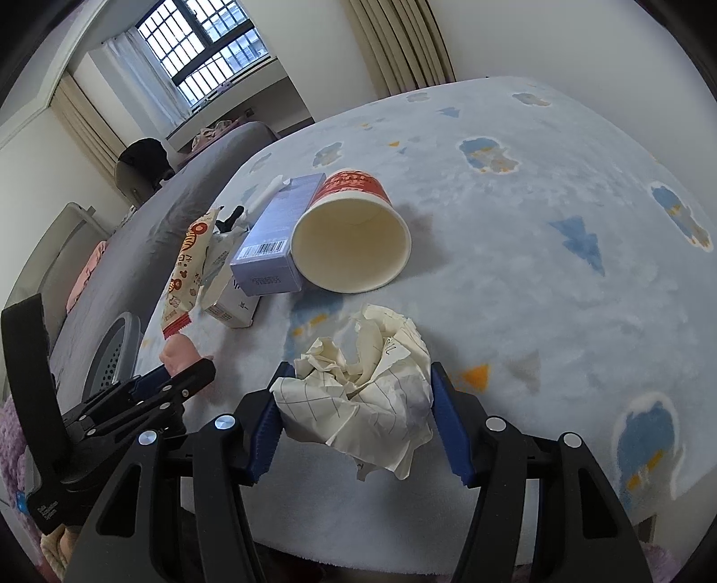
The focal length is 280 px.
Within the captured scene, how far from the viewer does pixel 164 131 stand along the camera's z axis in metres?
1.756

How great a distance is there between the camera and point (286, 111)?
80.01 inches

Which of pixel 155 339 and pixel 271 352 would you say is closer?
pixel 271 352

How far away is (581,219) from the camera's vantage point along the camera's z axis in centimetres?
14.9

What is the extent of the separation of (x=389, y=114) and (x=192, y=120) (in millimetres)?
2465

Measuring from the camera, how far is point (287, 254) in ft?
0.534

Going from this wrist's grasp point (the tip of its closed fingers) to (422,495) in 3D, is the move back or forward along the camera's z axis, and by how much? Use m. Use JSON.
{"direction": "back", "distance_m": 0.022}

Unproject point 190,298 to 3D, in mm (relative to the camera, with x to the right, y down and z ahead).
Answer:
(-134, -7, 188)

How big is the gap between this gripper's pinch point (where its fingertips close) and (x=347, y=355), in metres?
0.039

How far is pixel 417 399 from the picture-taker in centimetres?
9.9

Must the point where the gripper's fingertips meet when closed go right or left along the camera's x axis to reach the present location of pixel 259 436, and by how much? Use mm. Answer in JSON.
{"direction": "left", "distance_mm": 31}

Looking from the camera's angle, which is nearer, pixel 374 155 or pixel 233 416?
pixel 233 416

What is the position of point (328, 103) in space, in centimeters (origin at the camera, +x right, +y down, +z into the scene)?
(-22.9, -145.4, 158.1)

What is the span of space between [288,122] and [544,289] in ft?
9.048

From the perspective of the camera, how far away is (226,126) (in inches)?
71.35

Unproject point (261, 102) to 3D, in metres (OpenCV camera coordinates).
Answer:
(-0.929, -1.908, 1.942)

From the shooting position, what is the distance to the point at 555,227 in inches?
6.09

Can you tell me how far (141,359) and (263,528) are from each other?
28.2cm

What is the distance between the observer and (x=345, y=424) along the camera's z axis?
87 mm

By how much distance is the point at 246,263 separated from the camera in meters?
0.167

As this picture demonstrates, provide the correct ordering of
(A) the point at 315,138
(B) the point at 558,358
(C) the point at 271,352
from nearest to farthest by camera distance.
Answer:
1. (B) the point at 558,358
2. (C) the point at 271,352
3. (A) the point at 315,138

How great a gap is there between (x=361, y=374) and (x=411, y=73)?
74.54 inches

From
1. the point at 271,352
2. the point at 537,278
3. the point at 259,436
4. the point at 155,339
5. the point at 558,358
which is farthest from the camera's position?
the point at 155,339

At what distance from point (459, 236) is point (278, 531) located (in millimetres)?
228

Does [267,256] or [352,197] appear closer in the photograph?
[352,197]

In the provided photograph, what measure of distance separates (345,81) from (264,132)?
0.960 meters

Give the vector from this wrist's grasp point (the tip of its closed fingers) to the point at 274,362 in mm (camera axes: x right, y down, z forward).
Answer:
(-62, 3, 58)
